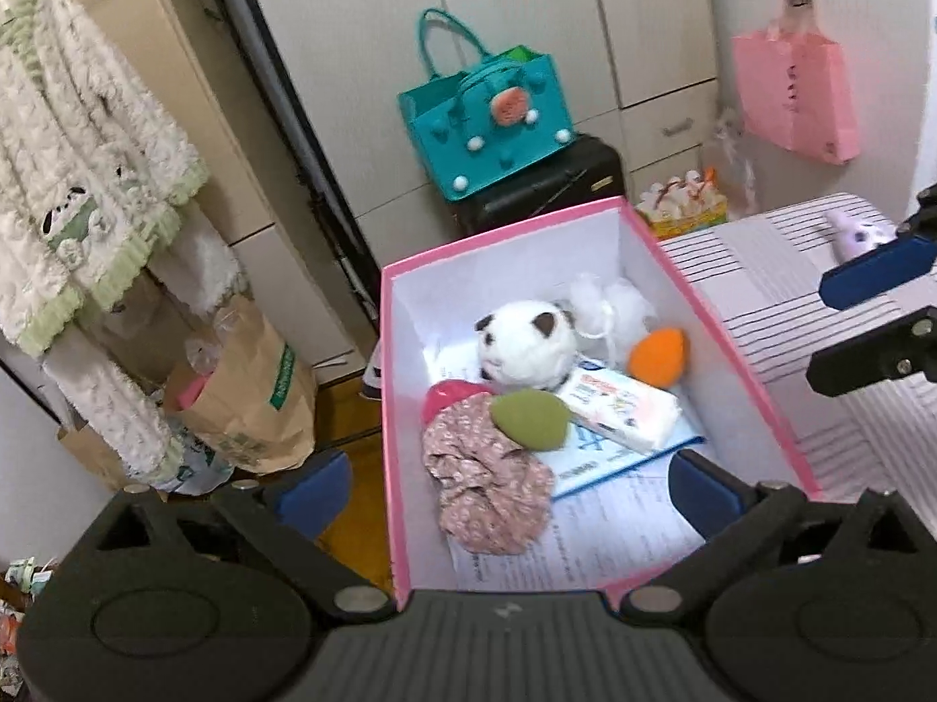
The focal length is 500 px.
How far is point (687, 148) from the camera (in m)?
1.29
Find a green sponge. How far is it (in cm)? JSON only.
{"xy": [531, 420], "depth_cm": 32.3}
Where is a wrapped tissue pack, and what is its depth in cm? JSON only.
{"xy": [618, 407], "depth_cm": 33.7}
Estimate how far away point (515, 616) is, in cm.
5.7
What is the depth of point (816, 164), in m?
0.97
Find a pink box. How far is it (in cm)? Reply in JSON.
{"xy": [393, 434], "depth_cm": 28.9}
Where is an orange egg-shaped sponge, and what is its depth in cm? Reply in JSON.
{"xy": [658, 358], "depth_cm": 34.3}
